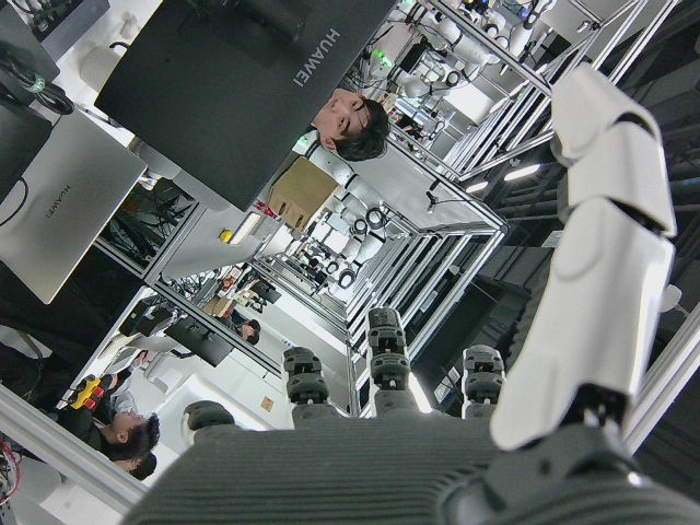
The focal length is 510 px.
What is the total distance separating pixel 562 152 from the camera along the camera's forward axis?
12.2cm

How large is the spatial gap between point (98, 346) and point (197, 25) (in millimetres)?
1862

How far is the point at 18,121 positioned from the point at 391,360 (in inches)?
32.46

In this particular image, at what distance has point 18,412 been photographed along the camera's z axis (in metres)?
0.590

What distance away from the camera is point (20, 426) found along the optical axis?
58.6cm

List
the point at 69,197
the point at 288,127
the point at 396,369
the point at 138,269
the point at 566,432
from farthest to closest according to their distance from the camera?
the point at 138,269, the point at 69,197, the point at 288,127, the point at 396,369, the point at 566,432

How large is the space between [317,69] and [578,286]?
0.769 metres

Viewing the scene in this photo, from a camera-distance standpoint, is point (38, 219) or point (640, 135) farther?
point (38, 219)

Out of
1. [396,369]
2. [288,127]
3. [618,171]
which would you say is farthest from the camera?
[288,127]

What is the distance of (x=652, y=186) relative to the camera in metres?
0.112

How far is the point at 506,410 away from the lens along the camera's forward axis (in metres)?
0.091

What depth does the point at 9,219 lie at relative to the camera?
3.152 ft

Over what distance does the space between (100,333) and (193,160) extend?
177.8 centimetres

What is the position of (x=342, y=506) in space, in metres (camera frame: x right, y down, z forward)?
(-0.002, 0.055, 0.115)

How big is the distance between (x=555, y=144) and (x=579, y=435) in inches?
3.28

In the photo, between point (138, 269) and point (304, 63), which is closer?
point (304, 63)

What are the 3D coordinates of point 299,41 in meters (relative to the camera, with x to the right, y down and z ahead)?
(-0.083, -0.358, 0.808)

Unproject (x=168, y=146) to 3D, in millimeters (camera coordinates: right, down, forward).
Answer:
(-295, -193, 818)

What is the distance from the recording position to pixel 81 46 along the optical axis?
89.2cm

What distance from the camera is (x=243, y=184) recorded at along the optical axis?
0.803 m

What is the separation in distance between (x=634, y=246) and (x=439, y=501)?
0.220 feet

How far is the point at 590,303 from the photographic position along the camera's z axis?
0.118 meters

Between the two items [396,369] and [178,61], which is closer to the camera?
[396,369]
